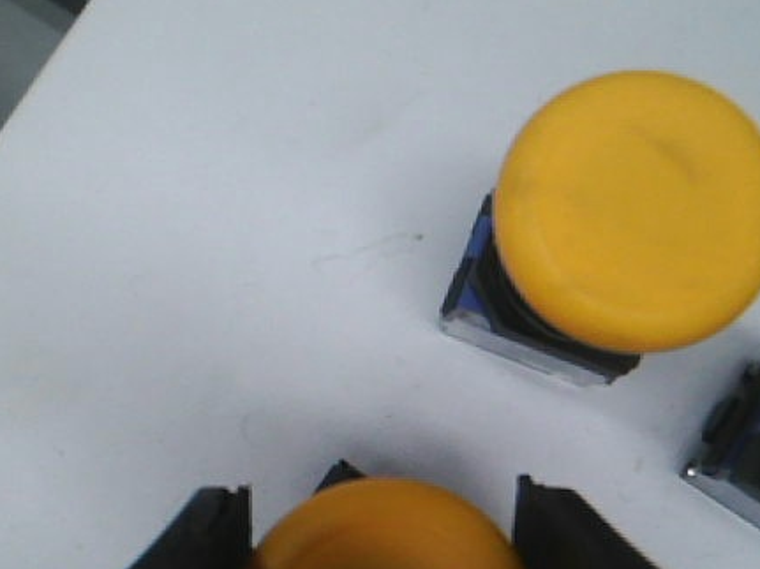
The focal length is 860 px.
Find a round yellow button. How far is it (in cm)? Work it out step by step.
Location: (642, 194)
Opposite edges: (639, 71), (639, 351)
Span in the image = 351 - 71 = 280 px
Real span ≈ 3.7 cm
Distance from the camera = focal length × real span / span in the image = 860 × 3.7 / 280 = 11.4 cm
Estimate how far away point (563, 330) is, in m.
0.116
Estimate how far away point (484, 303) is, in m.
0.159
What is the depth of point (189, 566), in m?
0.095
